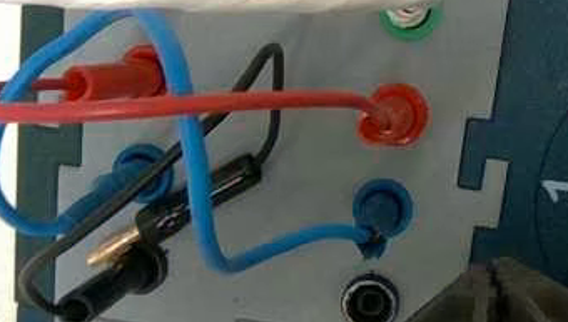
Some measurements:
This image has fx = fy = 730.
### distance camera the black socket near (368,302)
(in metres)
0.171

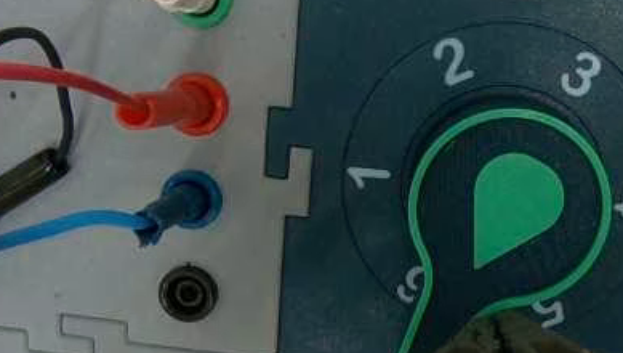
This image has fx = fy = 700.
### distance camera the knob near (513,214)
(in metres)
0.135

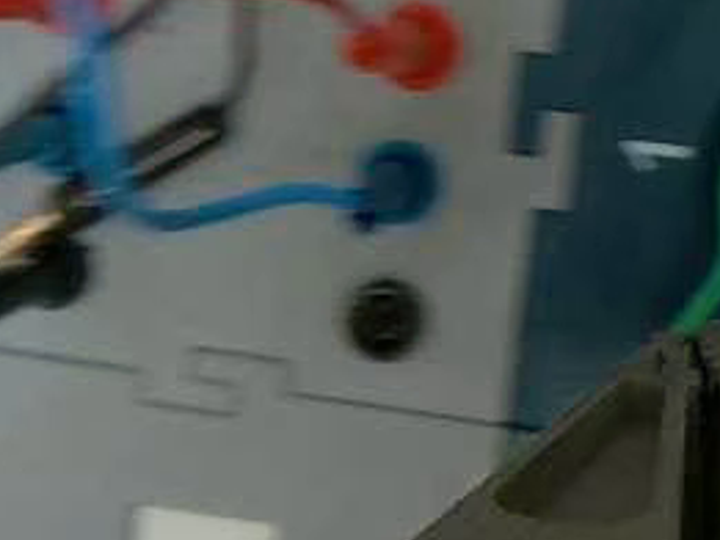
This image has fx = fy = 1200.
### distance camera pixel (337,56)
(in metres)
0.194

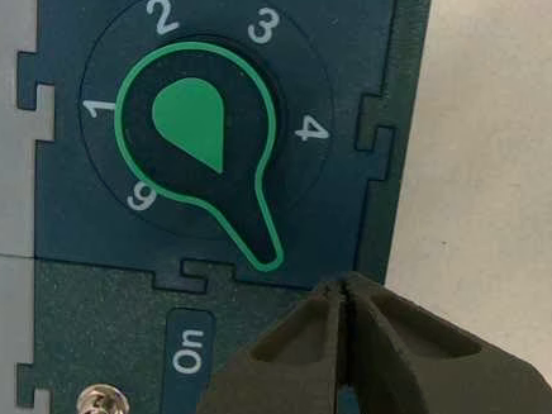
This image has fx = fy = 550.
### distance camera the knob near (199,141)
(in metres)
0.142

